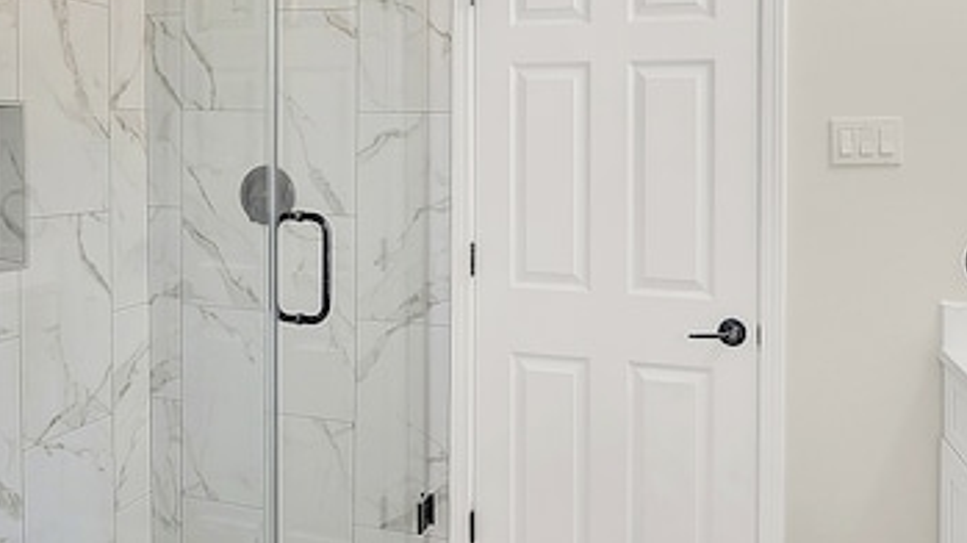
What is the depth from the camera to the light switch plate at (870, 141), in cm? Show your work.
Edge pixels: (828, 141), (903, 141)
Real size across the view ≈ 18.1 cm
Size in the image = 903 - 828 = 75 px
Focal length ≈ 820 px
Depth = focal length · real size / size in the image = 820 · 18.1 / 75 = 197.9 cm
